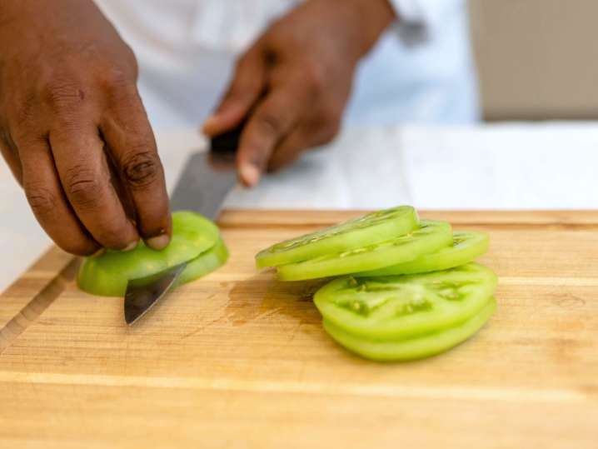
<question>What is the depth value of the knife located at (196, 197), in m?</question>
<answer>roughly 0.664 m</answer>
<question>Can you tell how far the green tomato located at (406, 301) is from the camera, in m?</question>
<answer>roughly 0.500 m</answer>
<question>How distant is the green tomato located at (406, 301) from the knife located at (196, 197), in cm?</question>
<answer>roughly 20.0 cm</answer>
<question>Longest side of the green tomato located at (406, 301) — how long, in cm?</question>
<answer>roughly 7.5 cm</answer>
